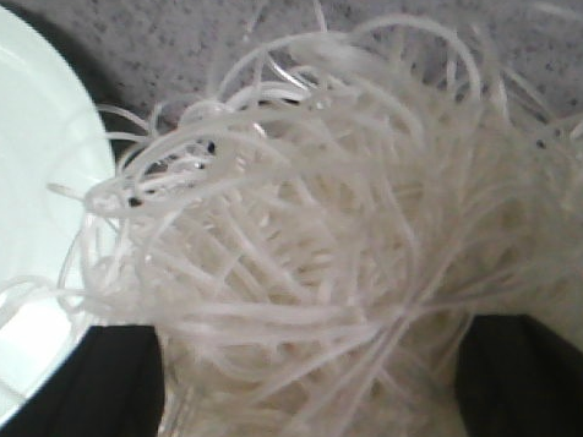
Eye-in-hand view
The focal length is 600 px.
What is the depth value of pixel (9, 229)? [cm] The depth is 20.8 centimetres.
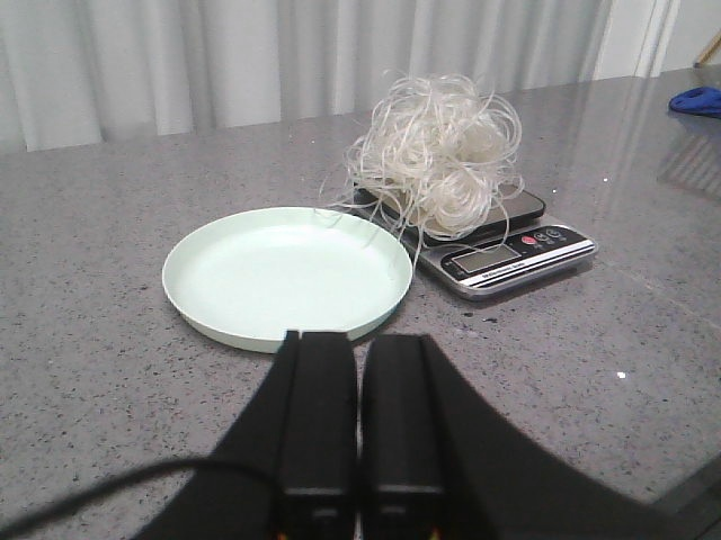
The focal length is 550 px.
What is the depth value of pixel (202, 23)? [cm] The depth is 71.4 centimetres.
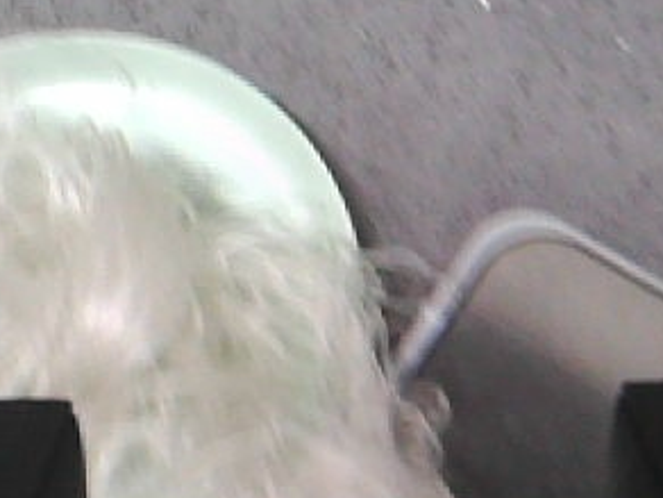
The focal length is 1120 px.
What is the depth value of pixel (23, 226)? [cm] The depth is 31.7 centimetres.
